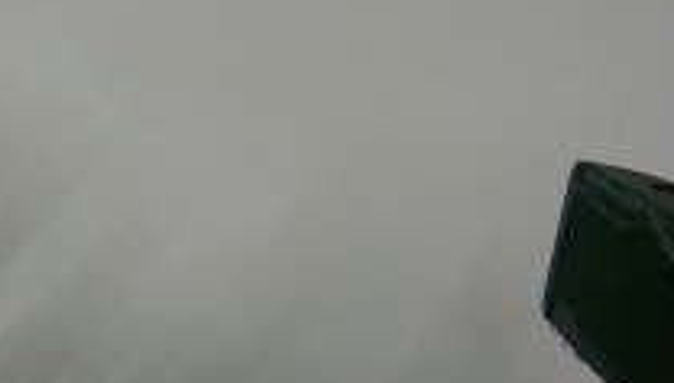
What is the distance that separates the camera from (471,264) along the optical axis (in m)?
0.15

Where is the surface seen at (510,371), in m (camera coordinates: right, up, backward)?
(0.030, -0.032, -0.131)

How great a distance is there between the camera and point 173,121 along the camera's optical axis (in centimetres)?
18.0

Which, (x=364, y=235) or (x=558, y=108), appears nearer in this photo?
(x=364, y=235)

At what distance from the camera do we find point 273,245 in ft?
0.50

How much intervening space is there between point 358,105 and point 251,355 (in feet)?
0.24

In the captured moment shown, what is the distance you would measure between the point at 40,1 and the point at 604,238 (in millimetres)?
196

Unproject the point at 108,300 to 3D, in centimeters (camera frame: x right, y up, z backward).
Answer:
(-4.8, -2.3, -14.3)

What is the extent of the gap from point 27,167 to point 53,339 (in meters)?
0.05

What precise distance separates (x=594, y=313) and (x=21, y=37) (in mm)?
185

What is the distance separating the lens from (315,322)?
138 mm

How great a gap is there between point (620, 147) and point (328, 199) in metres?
0.06

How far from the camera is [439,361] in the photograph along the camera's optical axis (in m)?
0.13

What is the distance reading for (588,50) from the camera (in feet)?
0.61

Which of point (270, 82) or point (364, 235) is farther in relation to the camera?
point (270, 82)

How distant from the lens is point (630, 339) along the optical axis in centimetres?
9.0

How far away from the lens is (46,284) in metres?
0.15

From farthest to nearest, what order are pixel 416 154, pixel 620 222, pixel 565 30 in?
pixel 565 30, pixel 416 154, pixel 620 222

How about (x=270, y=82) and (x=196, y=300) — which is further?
(x=270, y=82)

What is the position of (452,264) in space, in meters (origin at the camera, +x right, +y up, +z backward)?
(0.022, -0.015, -0.147)

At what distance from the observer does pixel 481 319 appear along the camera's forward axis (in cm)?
13.8

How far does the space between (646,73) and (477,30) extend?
41mm

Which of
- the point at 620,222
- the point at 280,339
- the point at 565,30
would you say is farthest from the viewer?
the point at 565,30
